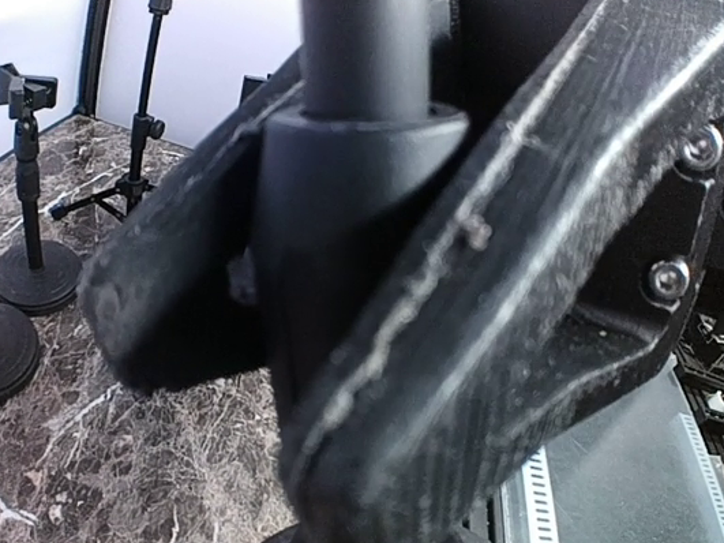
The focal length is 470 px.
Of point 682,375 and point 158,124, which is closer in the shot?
point 158,124

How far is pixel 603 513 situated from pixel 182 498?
449mm

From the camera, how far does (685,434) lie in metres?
0.61

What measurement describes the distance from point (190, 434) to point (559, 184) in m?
0.41

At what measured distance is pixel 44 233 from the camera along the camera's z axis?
482mm

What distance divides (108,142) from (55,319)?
15.74 inches

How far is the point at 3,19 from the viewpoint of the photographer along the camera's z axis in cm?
45.4

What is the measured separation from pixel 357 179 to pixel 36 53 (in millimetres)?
813

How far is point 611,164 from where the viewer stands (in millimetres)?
36

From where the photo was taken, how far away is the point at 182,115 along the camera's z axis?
2.620 ft

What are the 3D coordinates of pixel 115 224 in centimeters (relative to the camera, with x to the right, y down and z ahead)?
(-31.7, -6.1, 54.4)

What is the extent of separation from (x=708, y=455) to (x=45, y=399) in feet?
2.96

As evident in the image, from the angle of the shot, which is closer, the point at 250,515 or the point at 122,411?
the point at 250,515

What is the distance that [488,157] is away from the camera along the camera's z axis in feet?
0.13

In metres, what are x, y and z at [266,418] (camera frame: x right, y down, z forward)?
(-0.089, 0.137, 0.417)

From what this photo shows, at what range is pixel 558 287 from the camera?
0.04m

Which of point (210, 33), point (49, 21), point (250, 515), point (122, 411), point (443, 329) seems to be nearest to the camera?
point (443, 329)

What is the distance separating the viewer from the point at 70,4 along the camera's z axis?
596 mm

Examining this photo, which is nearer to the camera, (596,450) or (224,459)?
(224,459)

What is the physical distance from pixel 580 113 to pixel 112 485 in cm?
39.5

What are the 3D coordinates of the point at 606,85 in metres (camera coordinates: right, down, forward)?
(0.025, -0.019, 0.041)

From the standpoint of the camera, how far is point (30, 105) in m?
0.30

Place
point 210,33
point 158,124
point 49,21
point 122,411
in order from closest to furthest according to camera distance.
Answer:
point 122,411, point 158,124, point 49,21, point 210,33
